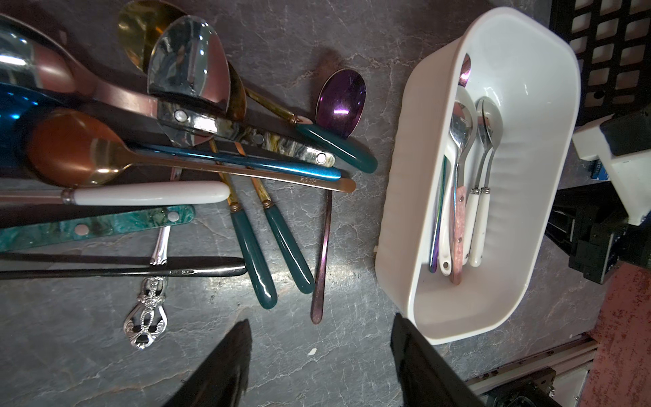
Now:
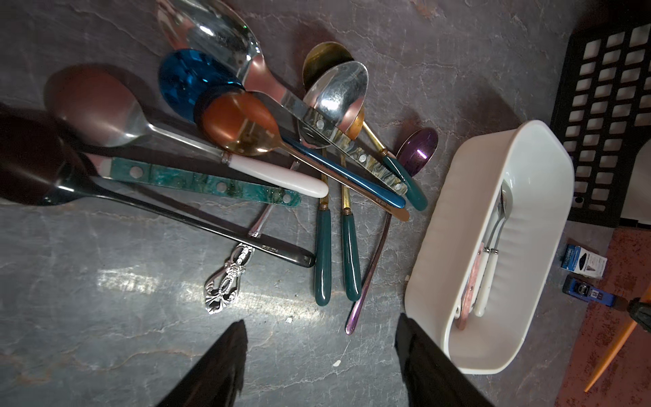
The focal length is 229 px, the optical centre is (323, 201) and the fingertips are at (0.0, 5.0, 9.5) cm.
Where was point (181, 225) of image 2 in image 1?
[65, 278]
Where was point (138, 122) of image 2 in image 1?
out of view
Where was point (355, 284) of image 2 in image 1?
[304, 276]
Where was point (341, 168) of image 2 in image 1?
[237, 158]
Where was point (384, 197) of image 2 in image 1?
[313, 173]
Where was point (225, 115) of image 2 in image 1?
[47, 147]
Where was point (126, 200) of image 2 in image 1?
out of view
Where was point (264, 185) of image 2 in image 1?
[136, 210]
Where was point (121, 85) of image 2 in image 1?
out of view
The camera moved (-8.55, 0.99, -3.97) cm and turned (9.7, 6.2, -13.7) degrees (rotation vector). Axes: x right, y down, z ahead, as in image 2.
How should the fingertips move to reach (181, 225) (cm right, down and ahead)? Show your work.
Match in image 1: (65, 278)
Lens distortion: small
Corrected for the turn = (65, 278) rotated by (-9.7, -6.2, 13.7) degrees = (-36, 257)
Disparity in x = -36 − 181 = -217 px
Pixels from centre = -36 − 323 = -359 px
Depth = (focal length × move right − pixels from centre × move ahead) / disparity = (229 × (-8.55) − (-359) × (-3.97)) / (-217) = (-1957.95 − 1425.23) / (-217) = -3383.18 / (-217) = 15.6 cm
Right of the camera = (x − centre x) × depth / focal length = (181 − 323) × 15.6 / 229 = -9.7 cm
Down from the camera = (y − centre y) × depth / focal length = (225 − 201) × 15.6 / 229 = 1.6 cm
Offset = (right, down, depth) − fingertips = (-9.7, 1.6, 15.6) − (0.0, 5.0, 9.5) = (-9.7, -3.4, 6.1) cm
Would the fingertips close on that exact spot? no
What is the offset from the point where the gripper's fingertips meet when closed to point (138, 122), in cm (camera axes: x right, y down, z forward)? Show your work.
Match in image 1: out of view, so can't triangulate
Depth ≈ 12.9 cm
Right of the camera ≈ -10.4 cm
Down from the camera ≈ -4.2 cm
Offset = (right, down, depth) − fingertips = (-10.4, -4.2, 12.9) − (0.0, 5.0, 9.5) = (-10.4, -9.2, 3.4) cm
Would the fingertips close on that exact spot? no
